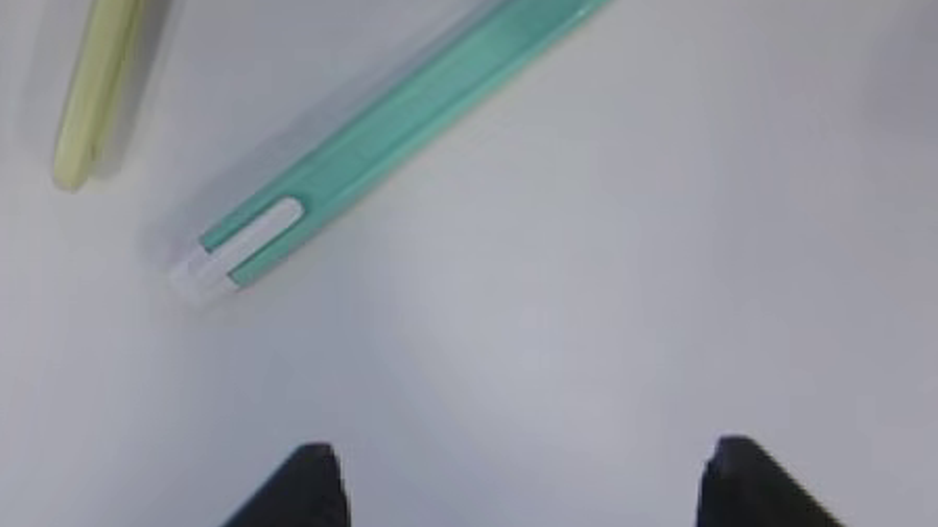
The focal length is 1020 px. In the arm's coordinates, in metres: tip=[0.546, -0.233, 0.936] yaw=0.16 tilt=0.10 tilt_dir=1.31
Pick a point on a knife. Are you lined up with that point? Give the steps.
Knife: pixel (402, 111)
Going straight down, the gripper lands at: (482, 167)
Offset right in the picture ≈ -0.019 m
Offset up in the picture ≈ 0.015 m
Picture right, in the arm's axes = (cos(yaw), sin(yaw)) = (cos(0.16), sin(0.16)) = (0.987, 0.159)
Picture up, in the arm's axes = (-sin(yaw), cos(yaw)) = (-0.159, 0.987)
Move = offset right * picture right + offset up * picture up = -0.019 * (0.987, 0.159) + 0.015 * (-0.159, 0.987) = (-0.021, 0.012) m
New position = tip + move = (0.546, -0.233) + (-0.021, 0.012) = (0.525, -0.221) m
Length of the move = sqrt((-0.021)^2 + 0.012^2) = 0.024 m
Lined up (within 0.02 m)? 0.024 >= 0.02, so no
